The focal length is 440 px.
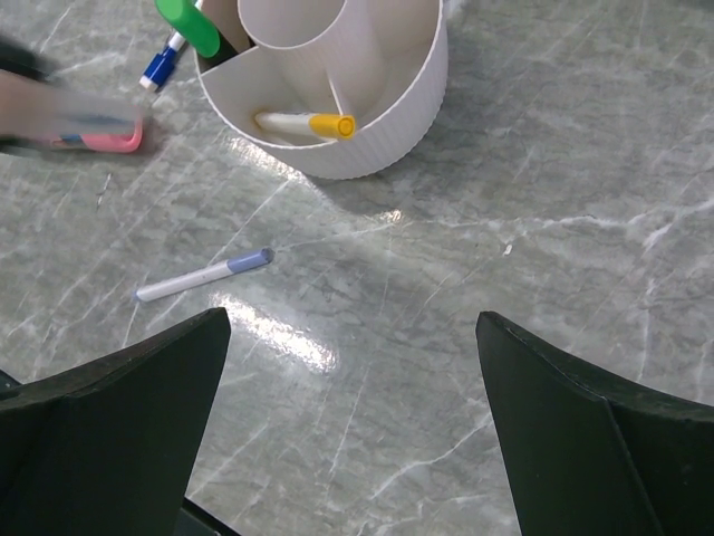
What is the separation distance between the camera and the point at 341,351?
32.5 cm

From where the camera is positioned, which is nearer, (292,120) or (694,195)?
(292,120)

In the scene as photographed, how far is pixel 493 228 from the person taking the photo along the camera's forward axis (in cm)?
30.5

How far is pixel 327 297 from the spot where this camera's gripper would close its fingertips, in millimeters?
183

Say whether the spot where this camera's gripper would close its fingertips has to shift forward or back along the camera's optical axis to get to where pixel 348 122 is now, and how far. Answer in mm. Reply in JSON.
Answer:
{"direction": "forward", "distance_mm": 75}

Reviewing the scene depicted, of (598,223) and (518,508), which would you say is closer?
(518,508)

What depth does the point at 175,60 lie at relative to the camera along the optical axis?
379mm

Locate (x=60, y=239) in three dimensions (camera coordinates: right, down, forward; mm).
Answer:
(-279, -24, 397)

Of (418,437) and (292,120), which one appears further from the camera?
(418,437)

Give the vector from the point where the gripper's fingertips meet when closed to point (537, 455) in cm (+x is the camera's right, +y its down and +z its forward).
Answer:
(4.4, 2.4, -5.2)

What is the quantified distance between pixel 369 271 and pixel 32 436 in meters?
0.266

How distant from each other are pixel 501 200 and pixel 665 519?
26.3 cm

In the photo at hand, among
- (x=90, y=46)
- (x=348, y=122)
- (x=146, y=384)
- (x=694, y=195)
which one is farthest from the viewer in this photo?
(x=90, y=46)

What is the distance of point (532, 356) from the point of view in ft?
0.330

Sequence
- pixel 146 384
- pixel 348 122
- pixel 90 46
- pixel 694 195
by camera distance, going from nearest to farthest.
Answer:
1. pixel 146 384
2. pixel 348 122
3. pixel 694 195
4. pixel 90 46

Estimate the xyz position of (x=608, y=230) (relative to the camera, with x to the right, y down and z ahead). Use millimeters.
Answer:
(160, -23, 287)

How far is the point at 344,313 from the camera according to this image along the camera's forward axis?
1.071 feet

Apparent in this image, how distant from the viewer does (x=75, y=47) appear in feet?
1.342

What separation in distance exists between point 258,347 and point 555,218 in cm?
23.7

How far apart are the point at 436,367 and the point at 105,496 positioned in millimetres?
248

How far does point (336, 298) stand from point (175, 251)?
14.6 centimetres

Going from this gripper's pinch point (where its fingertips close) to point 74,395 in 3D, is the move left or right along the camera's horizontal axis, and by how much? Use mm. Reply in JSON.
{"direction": "left", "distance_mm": 45}

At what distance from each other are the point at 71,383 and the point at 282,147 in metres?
0.184

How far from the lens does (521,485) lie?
10.7cm

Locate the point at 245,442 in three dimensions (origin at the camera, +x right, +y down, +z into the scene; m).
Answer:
(-0.092, 0.137, 0.338)

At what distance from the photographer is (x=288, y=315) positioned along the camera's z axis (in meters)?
0.337

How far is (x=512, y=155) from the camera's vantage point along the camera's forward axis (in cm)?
30.5
